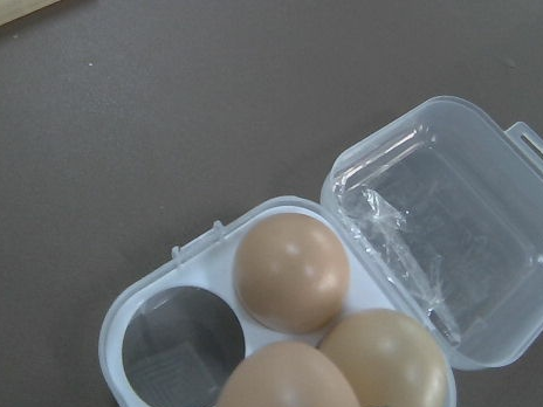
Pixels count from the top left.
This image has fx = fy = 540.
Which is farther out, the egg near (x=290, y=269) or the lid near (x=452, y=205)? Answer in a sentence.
Comparing the egg near (x=290, y=269) with the lid near (x=452, y=205), the object at greater depth is the lid.
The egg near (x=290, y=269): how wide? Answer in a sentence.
Side to side, the width of the egg near (x=290, y=269) is about 4 cm.
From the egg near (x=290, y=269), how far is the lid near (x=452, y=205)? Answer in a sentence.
A string stretched from the egg near (x=290, y=269) to the lid near (x=452, y=205) would measure 12 cm.
